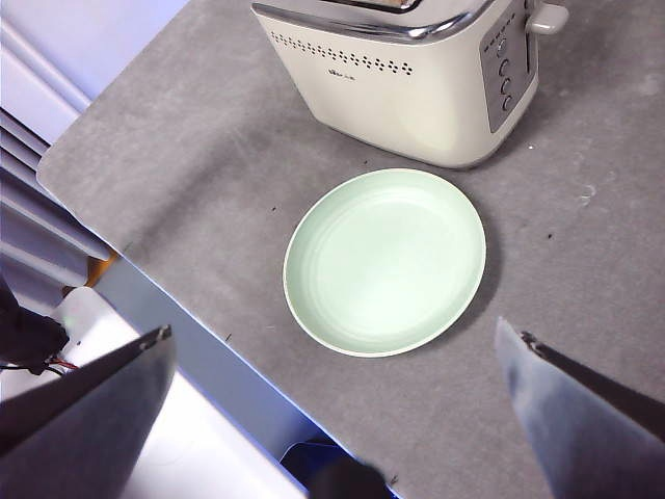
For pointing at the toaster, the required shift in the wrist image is up.
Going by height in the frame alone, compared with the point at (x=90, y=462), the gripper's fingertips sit higher.
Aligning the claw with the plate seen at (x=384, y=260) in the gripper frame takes 0.044 m right and 0.106 m down.
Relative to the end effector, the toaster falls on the right.
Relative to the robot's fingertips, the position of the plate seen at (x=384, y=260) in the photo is higher.
